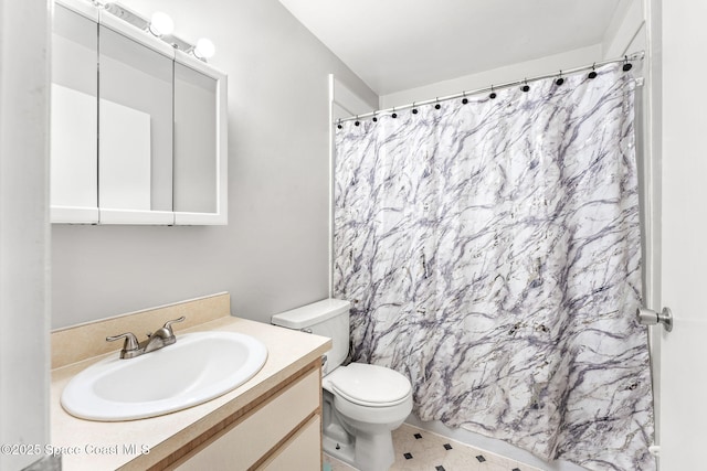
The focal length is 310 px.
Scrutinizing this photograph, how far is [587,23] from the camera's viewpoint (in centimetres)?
179

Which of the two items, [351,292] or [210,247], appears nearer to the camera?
[210,247]

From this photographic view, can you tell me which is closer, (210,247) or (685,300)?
(685,300)

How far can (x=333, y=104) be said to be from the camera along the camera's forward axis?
6.98ft

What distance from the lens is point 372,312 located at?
2.04 m

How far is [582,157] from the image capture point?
1.49 metres

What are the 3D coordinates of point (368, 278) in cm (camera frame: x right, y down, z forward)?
(10, 28, 205)

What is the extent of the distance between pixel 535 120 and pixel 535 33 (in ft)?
2.43

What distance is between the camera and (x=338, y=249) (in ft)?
7.05

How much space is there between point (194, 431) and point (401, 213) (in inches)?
60.8

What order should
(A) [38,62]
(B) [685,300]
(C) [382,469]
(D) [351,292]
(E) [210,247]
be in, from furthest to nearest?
1. (D) [351,292]
2. (C) [382,469]
3. (E) [210,247]
4. (B) [685,300]
5. (A) [38,62]

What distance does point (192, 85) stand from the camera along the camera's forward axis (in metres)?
1.20

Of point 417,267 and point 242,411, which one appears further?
point 417,267

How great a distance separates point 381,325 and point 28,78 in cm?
196

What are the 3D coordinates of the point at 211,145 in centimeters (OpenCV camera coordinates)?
(-58, -37, 127)

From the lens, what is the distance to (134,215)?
39.7 inches

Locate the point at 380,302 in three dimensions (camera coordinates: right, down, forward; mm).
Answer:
(175, 435, 2016)

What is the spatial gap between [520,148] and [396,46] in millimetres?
1072

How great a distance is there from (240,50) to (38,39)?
1.45 meters

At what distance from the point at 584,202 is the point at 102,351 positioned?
2020mm

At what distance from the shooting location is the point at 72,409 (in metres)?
0.67

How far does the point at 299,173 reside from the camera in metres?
1.87

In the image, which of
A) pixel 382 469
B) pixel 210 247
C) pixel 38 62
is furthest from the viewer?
pixel 382 469
